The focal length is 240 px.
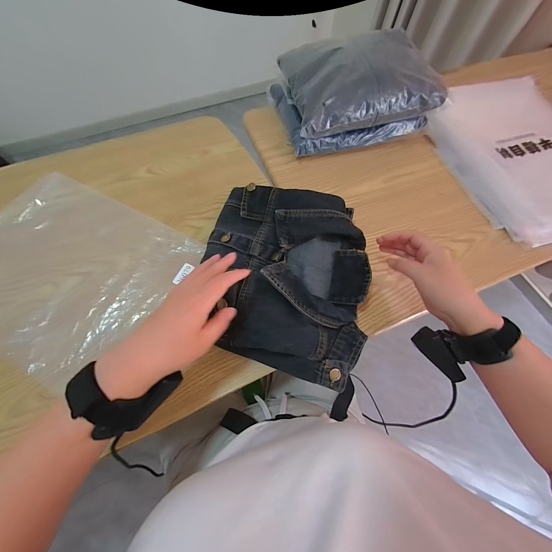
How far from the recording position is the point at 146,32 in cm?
172.0

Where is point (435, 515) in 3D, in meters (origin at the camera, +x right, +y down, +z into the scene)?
(0.111, 0.166, 0.165)

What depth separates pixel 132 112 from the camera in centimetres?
196.8

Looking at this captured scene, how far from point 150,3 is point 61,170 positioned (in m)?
2.064

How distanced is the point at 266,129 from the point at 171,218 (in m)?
0.318

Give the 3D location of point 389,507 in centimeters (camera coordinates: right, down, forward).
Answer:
(8.0, 16.4, 16.9)

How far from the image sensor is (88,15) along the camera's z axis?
1.611 m

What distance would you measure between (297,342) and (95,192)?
0.492 m

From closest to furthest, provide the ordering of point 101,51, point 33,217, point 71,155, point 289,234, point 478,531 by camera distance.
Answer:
point 478,531 → point 289,234 → point 33,217 → point 71,155 → point 101,51

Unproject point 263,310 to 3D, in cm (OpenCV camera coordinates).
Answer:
(-1.7, 4.8, 32.9)

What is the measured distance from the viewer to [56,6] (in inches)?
58.96

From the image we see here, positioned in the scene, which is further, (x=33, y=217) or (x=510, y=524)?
(x=33, y=217)

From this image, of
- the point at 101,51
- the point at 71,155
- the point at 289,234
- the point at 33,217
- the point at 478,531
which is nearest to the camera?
the point at 478,531

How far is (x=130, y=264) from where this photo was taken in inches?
16.22

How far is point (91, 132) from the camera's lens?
6.033ft

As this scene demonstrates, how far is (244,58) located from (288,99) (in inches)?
76.67

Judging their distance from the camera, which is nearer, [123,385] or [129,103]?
[123,385]

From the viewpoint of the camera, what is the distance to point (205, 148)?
0.529 m

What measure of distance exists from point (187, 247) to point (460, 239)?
1.694 ft

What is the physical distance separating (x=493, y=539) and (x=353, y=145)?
1.911 ft

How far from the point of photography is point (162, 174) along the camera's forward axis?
0.500 metres

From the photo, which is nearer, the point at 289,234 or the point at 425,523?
the point at 425,523

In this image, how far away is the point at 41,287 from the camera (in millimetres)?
387
